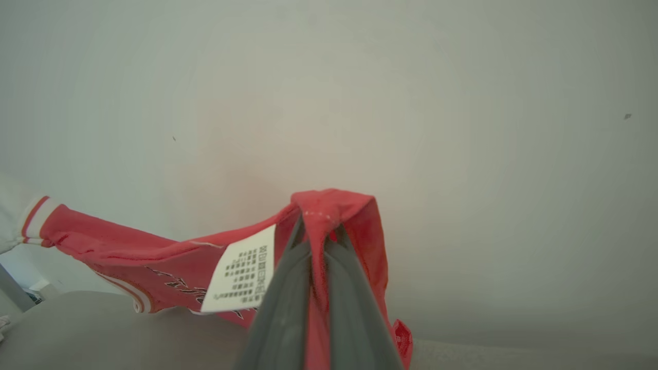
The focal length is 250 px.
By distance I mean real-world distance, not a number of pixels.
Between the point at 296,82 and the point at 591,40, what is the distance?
0.310 m

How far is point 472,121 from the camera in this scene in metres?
0.283

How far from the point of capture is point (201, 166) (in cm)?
43.9

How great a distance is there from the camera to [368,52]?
0.946ft

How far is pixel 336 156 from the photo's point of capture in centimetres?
35.2

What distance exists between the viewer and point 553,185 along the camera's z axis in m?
0.281

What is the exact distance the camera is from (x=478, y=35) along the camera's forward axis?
0.819 ft

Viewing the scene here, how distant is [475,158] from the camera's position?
0.297 meters

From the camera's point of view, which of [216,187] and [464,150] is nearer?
[464,150]

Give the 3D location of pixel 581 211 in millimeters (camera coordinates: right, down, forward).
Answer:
(289, 7, 281)

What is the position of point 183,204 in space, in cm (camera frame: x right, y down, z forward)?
(-29.0, -0.3, 49.1)

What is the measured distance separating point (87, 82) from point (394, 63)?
58.1 centimetres

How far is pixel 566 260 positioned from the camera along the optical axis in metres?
0.307

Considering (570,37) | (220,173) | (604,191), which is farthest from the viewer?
(220,173)

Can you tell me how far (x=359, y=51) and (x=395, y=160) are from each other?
0.136 meters

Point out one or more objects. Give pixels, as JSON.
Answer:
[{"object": "red-and-white fabric garment", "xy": [128, 247]}]

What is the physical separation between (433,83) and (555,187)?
18.3cm

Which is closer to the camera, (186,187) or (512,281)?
(512,281)
